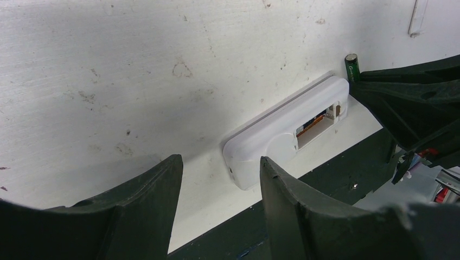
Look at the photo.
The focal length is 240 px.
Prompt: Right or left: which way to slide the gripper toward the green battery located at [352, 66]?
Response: That's right.

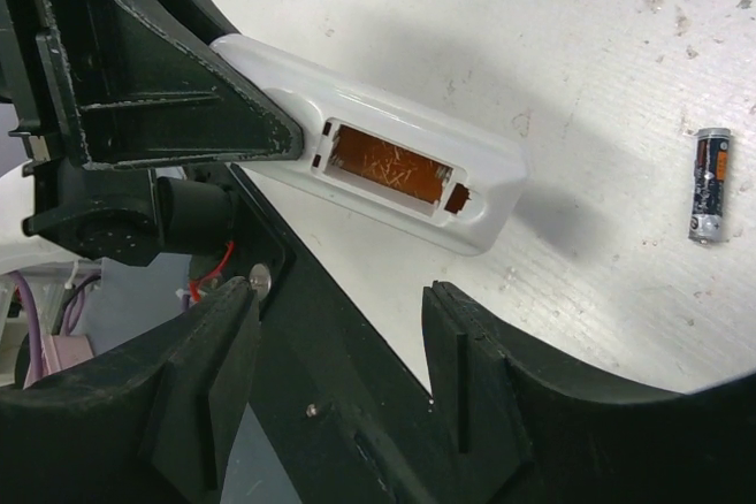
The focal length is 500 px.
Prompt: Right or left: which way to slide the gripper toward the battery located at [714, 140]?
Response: That's right.

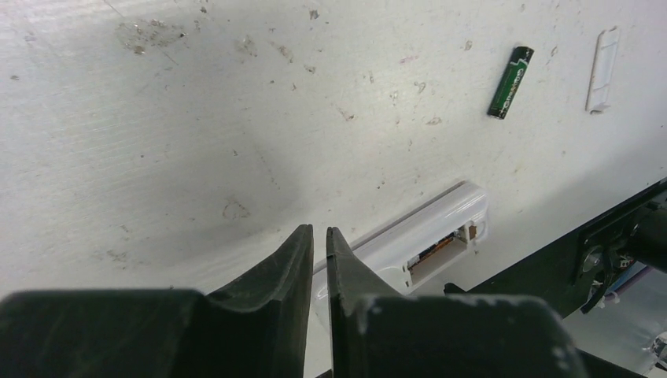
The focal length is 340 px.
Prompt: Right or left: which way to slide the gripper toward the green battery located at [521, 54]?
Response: That's right.

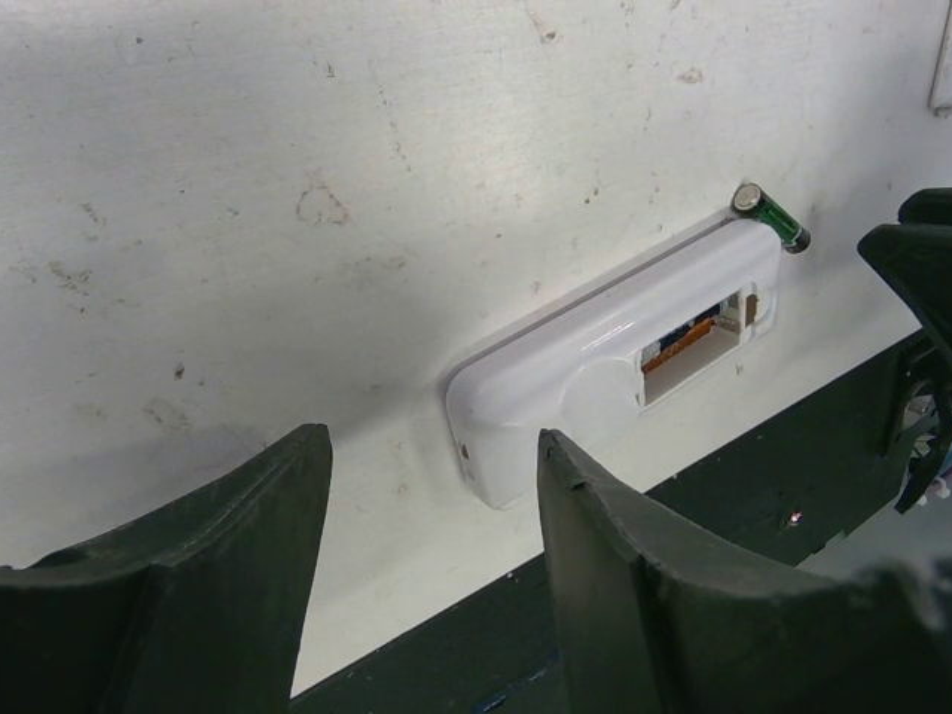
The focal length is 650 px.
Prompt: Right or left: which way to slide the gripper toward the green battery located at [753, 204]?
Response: That's right.

